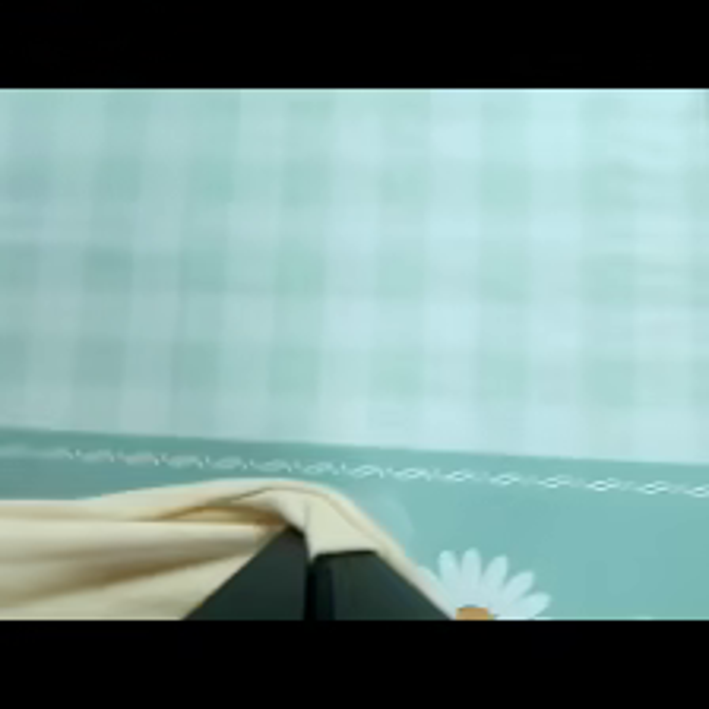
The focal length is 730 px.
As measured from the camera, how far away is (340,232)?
60.2 centimetres

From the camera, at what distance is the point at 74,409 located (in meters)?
0.59

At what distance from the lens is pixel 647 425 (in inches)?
21.79

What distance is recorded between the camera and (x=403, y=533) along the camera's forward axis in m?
0.55

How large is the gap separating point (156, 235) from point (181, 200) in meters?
0.04

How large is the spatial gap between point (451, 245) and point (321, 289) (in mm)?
113

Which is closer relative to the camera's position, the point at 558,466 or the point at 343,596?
the point at 343,596

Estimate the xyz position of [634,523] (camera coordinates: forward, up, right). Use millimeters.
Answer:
(538, -96, 242)

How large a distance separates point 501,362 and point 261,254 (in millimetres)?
214

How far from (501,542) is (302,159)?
0.35 metres

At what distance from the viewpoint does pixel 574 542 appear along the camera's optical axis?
538mm

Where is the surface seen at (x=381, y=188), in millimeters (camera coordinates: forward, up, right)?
(609, 173, 62)

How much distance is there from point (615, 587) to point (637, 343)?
0.614ft

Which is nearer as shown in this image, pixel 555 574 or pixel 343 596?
pixel 343 596

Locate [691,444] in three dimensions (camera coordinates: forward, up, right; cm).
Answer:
(54.5, -3.8, 28.7)

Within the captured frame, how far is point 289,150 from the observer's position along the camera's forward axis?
62.0cm

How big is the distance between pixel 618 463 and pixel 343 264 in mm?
265

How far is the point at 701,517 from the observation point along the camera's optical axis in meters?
0.54

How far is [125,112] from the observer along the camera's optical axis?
25.10 inches

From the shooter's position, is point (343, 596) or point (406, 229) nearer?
point (343, 596)

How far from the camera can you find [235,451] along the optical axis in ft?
1.88
